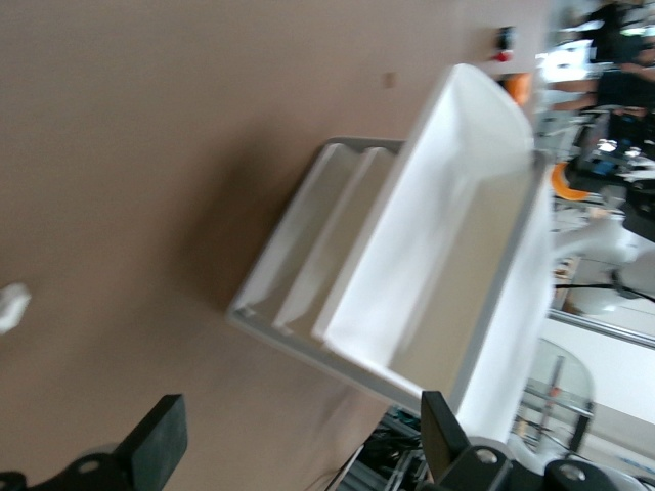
<question>Does the point at (133, 362) sit beyond the 17cm mark from the camera?</question>
<answer>yes</answer>
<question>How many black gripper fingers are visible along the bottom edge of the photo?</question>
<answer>Two gripper fingers</answer>
<question>Checking: how far is the spot at (450, 256) from my camera right now?</question>
<answer>roughly 43.3cm</answer>
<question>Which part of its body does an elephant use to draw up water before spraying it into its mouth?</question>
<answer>An elephant uses its trunk to draw up water.</answer>
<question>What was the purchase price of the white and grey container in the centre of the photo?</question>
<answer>The photo does not show what the container cost, so its price cannot be determined.</answer>
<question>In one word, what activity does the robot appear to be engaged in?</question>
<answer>Manipulation</answer>
<question>Tell me how far into the scene the point at (175, 336) sits, measured from the camera.</question>
<answer>roughly 42.8cm</answer>
